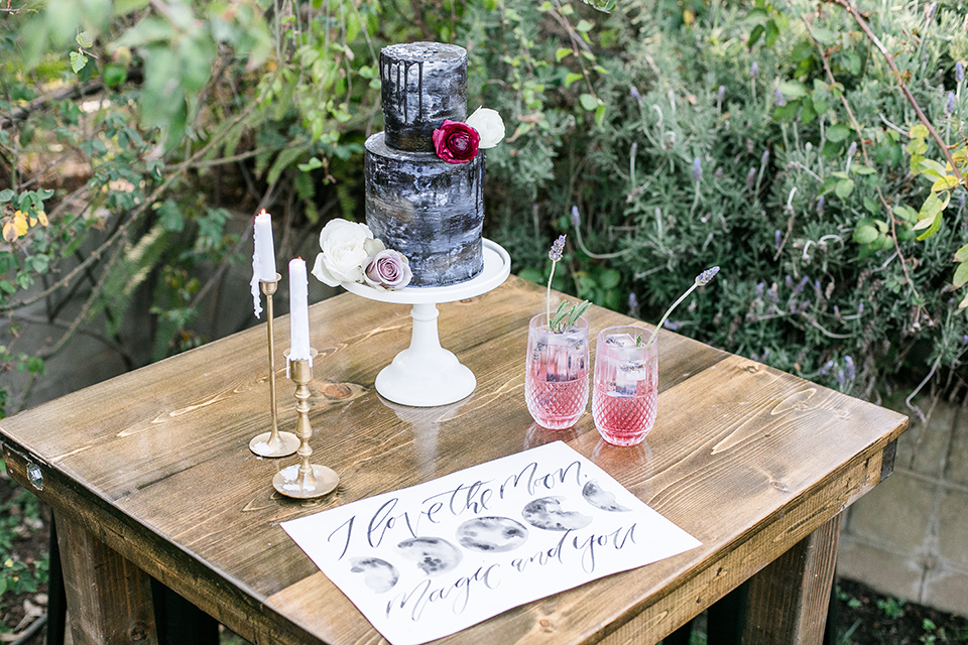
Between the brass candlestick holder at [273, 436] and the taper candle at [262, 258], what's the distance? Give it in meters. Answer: 0.23
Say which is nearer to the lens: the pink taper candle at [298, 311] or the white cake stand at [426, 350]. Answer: pink taper candle
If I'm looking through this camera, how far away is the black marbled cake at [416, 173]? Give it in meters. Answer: 1.68
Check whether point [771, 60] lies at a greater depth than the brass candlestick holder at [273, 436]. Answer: yes
